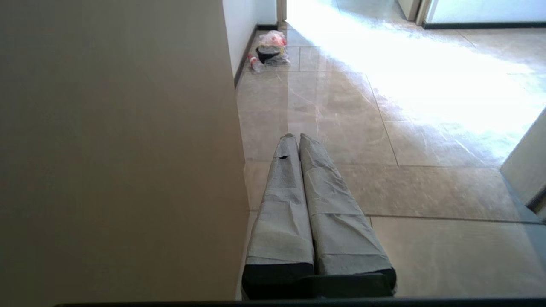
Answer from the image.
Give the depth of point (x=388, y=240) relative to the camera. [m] 0.855
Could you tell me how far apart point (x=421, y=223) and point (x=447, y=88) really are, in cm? 98.0
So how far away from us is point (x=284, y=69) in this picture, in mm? 1751
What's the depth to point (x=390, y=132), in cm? 125.0
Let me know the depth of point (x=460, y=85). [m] 1.544
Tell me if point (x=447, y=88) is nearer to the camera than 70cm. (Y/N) N
